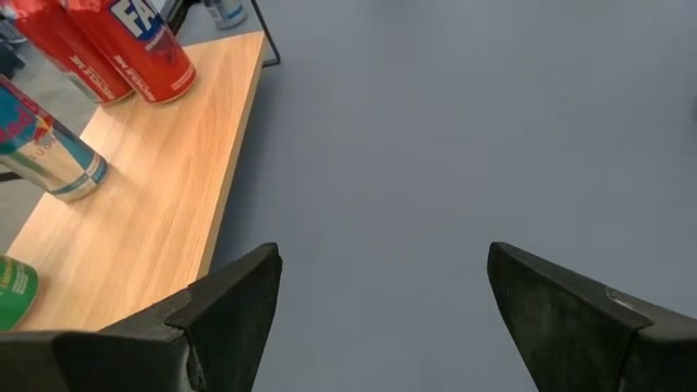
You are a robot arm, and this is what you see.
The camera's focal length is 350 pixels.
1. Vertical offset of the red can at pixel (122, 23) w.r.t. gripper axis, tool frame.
I'd say 9.8 cm up.
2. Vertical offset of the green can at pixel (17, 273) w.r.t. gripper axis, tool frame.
I'd say 8.2 cm down.
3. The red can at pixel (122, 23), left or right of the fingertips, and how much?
22.1 cm to the left to line up with the red can at pixel (122, 23).
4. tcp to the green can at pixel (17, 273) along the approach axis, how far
About 12.2 cm.
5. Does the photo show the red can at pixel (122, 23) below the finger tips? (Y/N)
N.
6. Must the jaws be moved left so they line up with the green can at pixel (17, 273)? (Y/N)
Y
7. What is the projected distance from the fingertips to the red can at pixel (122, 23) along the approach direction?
25.8 cm from the fingertips.
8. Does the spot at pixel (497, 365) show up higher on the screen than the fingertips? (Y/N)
N.
